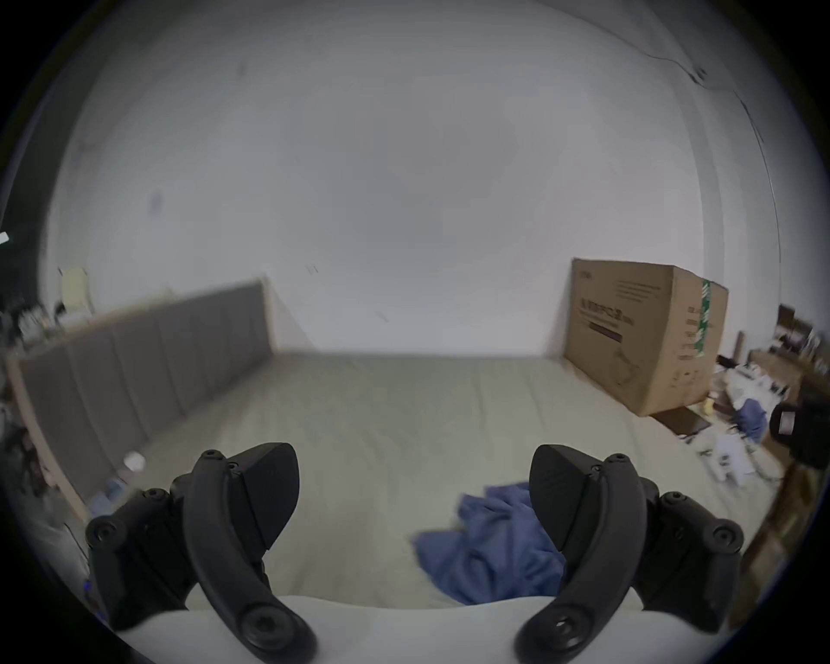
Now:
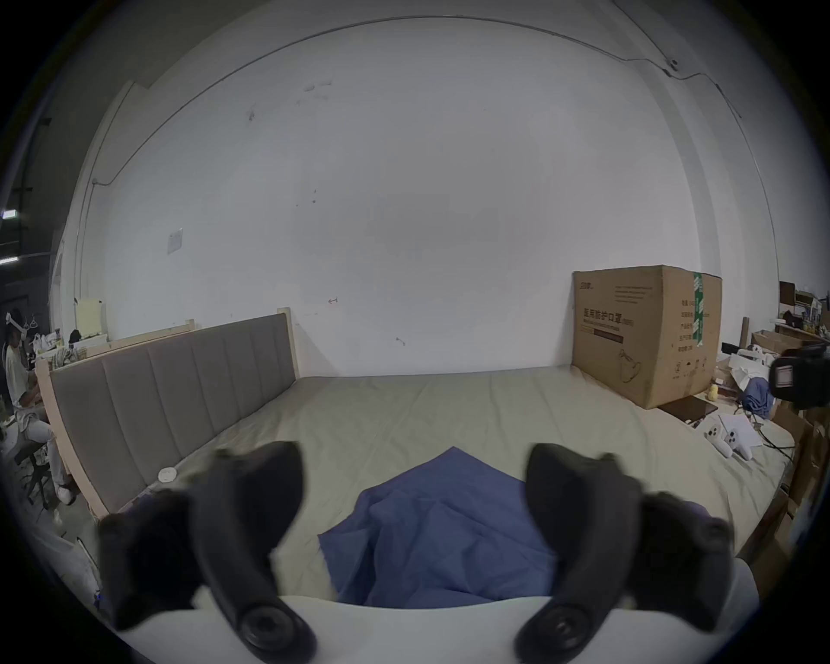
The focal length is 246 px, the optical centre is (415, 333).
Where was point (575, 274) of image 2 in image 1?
[575, 261]
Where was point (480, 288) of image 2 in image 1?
[473, 267]
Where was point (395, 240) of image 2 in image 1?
[384, 208]
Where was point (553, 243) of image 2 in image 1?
[556, 226]
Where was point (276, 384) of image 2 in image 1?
[248, 358]
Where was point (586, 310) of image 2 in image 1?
[583, 301]
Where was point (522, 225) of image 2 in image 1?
[524, 203]
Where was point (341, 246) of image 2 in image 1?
[325, 213]
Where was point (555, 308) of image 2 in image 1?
[552, 295]
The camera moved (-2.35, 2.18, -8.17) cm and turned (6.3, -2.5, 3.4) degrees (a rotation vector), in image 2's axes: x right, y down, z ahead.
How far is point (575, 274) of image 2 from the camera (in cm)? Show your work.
In image 1: (575, 261)
Lens distortion: too large to triangulate
Estimated depth ≈ 108.6 cm
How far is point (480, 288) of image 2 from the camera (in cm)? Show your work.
In image 1: (473, 267)
Lens distortion: small
Without the rotation = (473, 267) rotated by (-6.3, 2.5, -3.4) degrees = (480, 291)
Shift in y = 291 - 288 = 3 px, too small to triangulate
Estimated depth ≈ 114.2 cm
